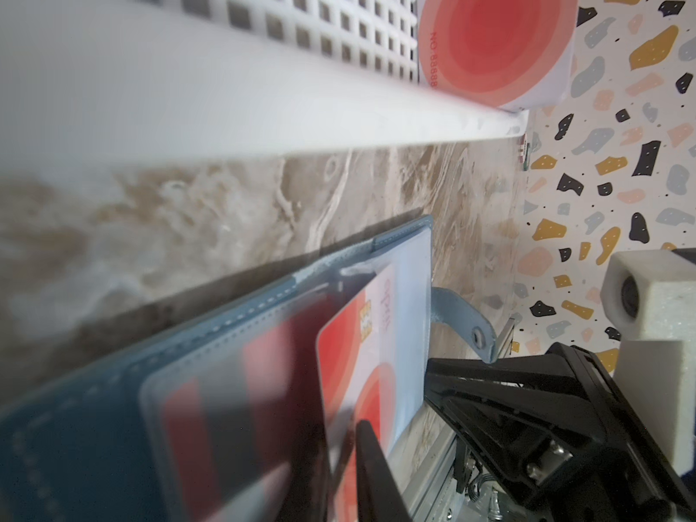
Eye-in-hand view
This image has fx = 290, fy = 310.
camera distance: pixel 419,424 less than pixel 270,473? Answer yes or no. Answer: No
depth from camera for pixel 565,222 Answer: 58 centimetres
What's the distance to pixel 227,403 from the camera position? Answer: 6 centimetres
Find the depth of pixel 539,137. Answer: 59 centimetres
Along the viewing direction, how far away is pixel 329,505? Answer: 8 centimetres
